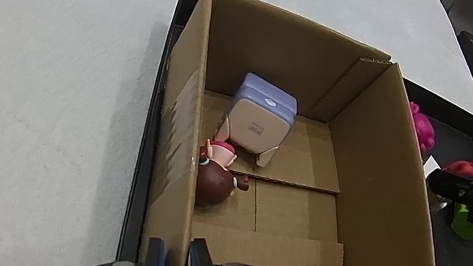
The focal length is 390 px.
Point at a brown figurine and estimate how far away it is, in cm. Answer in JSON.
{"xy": [215, 181], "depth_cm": 24.9}
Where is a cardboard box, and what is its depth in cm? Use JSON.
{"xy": [339, 203], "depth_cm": 29.5}
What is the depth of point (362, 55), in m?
0.26
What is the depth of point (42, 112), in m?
0.28
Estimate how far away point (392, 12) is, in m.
0.50
